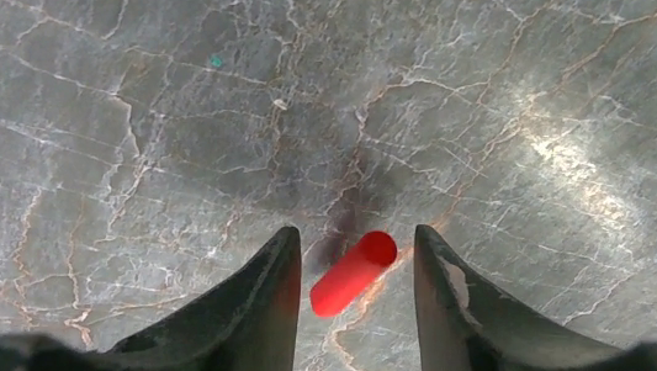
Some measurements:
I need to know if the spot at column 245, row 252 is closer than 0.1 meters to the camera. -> nope
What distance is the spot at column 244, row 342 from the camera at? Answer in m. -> Roughly 0.076 meters from the viewpoint.
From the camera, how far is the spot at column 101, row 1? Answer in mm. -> The spot at column 101, row 1 sits about 113 millimeters away.
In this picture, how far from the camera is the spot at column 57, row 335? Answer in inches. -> Maybe 8.0 inches.
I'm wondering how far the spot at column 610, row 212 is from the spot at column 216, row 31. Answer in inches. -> About 5.1 inches, straight-line.
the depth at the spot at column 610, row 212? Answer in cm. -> Its depth is about 16.3 centimeters.
